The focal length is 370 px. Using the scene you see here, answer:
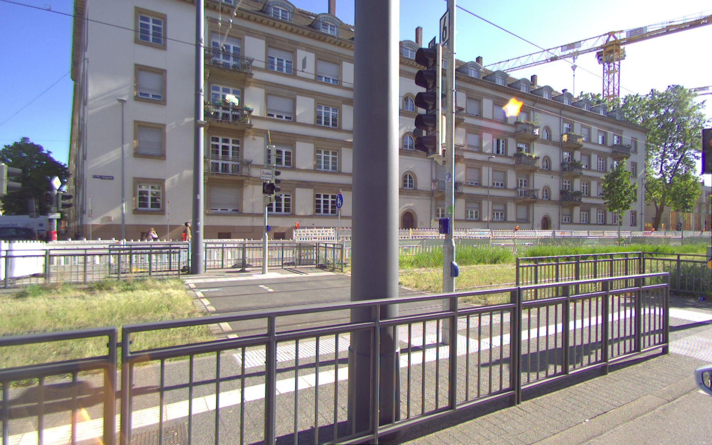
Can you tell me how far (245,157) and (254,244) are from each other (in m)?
12.5

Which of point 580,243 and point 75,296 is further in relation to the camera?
point 580,243

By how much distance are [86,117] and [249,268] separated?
49.3ft

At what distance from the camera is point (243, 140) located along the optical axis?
79.1ft

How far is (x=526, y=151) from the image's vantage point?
3722cm

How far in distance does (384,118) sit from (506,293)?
6395 millimetres

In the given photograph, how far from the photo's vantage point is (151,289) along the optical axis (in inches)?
329

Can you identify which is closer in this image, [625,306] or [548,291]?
[625,306]

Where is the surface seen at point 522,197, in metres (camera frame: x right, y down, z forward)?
(17.09, -2.79, 38.17)

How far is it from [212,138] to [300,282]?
1731 centimetres

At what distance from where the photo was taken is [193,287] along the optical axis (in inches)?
351

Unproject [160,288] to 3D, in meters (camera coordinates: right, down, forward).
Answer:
(-4.64, 1.42, 8.51)

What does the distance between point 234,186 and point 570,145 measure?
38269mm

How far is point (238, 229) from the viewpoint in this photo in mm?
23949

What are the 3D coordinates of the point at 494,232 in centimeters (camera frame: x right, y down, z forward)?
(860, 44, 2310)

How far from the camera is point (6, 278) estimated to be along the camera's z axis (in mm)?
9737

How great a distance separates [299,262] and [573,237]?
1890cm

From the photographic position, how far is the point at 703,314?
6416mm

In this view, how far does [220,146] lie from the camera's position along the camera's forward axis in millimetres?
23659

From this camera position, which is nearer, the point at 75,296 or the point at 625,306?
the point at 625,306

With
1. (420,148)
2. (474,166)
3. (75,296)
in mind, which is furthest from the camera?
(474,166)

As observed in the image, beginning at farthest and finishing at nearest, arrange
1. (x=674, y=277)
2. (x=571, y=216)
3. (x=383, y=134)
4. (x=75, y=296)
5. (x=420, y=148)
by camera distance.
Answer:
1. (x=571, y=216)
2. (x=674, y=277)
3. (x=75, y=296)
4. (x=420, y=148)
5. (x=383, y=134)

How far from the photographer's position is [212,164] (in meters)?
23.1
